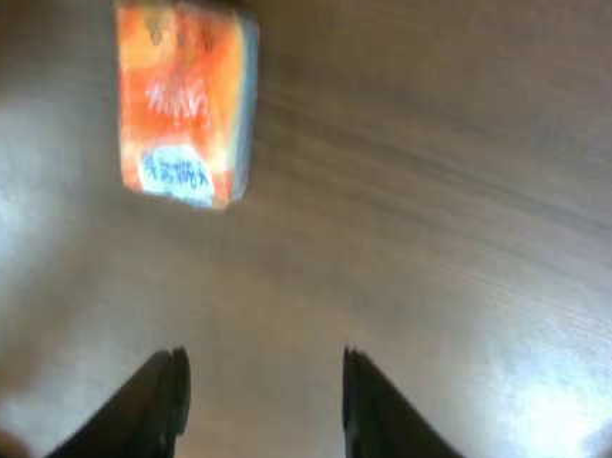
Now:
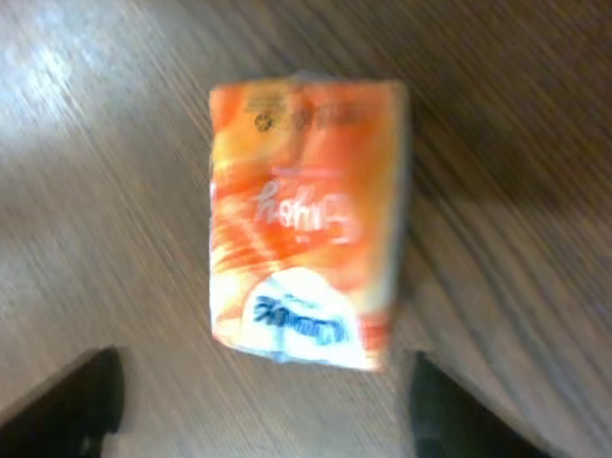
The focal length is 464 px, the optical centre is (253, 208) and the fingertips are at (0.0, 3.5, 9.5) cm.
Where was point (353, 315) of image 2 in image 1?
[210, 170]
